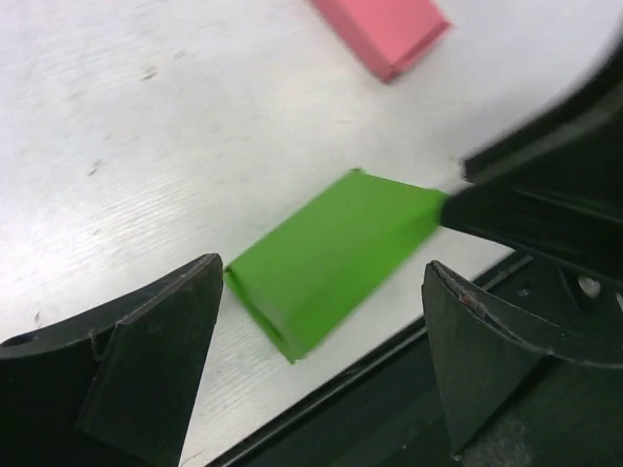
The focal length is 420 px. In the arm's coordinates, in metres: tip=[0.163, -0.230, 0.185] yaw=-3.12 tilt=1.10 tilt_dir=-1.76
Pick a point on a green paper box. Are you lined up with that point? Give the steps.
Green paper box: at (312, 269)
Where the gripper would land if it went straight down: (261, 275)
Offset right in the image ≈ 0.022 m
Offset up in the image ≈ 0.004 m
Image right, in the arm's axes = (cos(yaw), sin(yaw)) = (cos(-3.12), sin(-3.12)) = (-1.000, -0.022)
Image up, in the arm's axes = (-sin(yaw), cos(yaw)) = (0.022, -1.000)
Move = offset right * image right + offset up * image up = 0.022 * (-1.000, -0.022) + 0.004 * (0.022, -1.000) = (-0.022, -0.004) m
Goal = tip + move = (0.163, -0.230) + (-0.022, -0.004) = (0.141, -0.234) m
Length of the move = sqrt((-0.022)^2 + (-0.004)^2) = 0.022 m
Lined up (within 0.02 m)? 0.022 >= 0.02, so no
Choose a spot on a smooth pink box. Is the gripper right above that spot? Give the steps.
Smooth pink box: at (375, 4)
Where the gripper would land if it went straight down: (261, 275)
Offset right in the image ≈ 0.090 m
Offset up in the image ≈ 0.225 m
Image right, in the arm's axes = (cos(yaw), sin(yaw)) = (cos(-3.12), sin(-3.12)) = (-1.000, -0.022)
Image up, in the arm's axes = (-sin(yaw), cos(yaw)) = (0.022, -1.000)
Move = offset right * image right + offset up * image up = 0.090 * (-1.000, -0.022) + 0.225 * (0.022, -1.000) = (-0.085, -0.227) m
Goal = tip + move = (0.163, -0.230) + (-0.085, -0.227) = (0.078, -0.457) m
Length of the move = sqrt((-0.085)^2 + (-0.227)^2) = 0.242 m
Lined up (within 0.02 m)? 0.242 >= 0.02, so no
